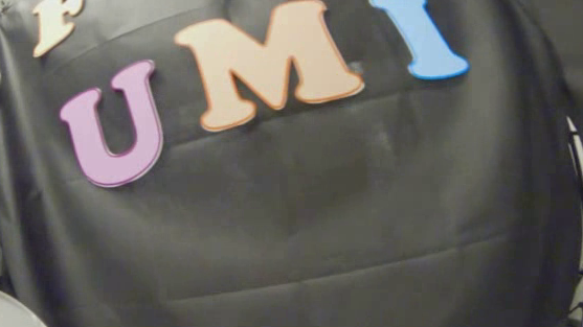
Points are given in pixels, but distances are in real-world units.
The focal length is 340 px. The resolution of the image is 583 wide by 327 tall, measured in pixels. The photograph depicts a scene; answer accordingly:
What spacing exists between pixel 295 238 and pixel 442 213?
317 millimetres

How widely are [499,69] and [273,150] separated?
64.8 cm

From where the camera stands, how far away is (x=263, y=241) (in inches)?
26.07

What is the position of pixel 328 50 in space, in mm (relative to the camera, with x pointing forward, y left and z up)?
(747, -88, 307)

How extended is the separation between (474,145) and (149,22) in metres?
0.89

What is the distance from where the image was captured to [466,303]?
1.999ft

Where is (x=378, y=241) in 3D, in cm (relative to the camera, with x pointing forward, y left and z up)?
(64.9, -17.8, -17.6)

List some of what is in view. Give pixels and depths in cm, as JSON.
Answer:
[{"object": "black cloth wall", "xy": [317, 238], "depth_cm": 65.8}]

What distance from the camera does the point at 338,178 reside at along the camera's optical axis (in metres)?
0.69

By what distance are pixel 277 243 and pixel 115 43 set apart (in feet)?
2.47

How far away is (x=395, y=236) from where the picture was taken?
65.0 cm

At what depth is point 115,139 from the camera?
0.75 meters

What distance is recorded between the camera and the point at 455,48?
0.75m

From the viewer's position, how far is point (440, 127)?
70.3cm

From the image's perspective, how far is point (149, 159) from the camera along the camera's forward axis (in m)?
0.72
